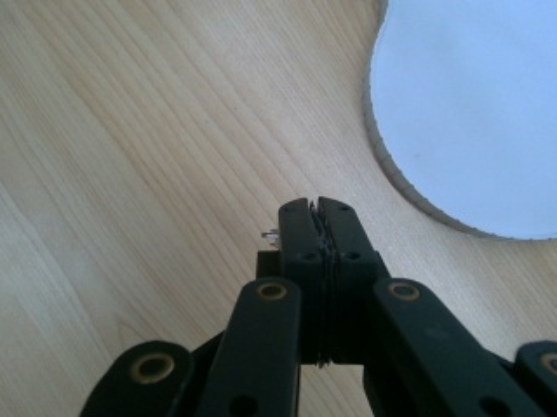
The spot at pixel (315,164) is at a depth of 22 cm.
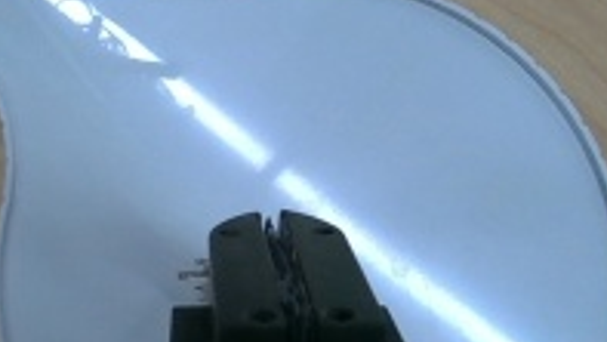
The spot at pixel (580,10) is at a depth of 21 cm.
